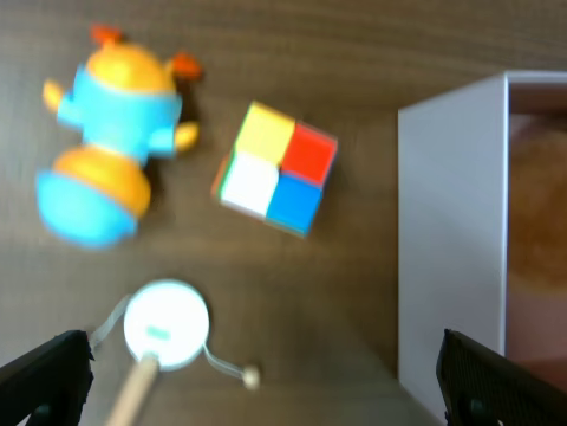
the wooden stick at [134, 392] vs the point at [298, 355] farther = point at [298, 355]
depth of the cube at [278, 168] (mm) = 195
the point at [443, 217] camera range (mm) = 217
